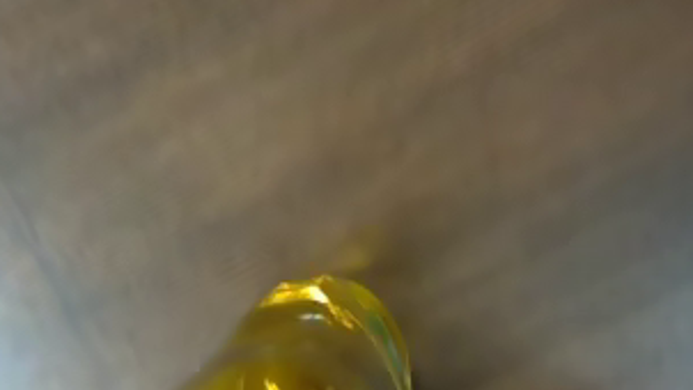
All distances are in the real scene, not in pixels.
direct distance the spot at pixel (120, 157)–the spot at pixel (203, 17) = 4.9 cm
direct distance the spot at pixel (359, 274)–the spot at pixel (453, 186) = 3.8 cm
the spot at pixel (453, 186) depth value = 22.5 cm
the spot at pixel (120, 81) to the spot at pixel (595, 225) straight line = 14.8 cm
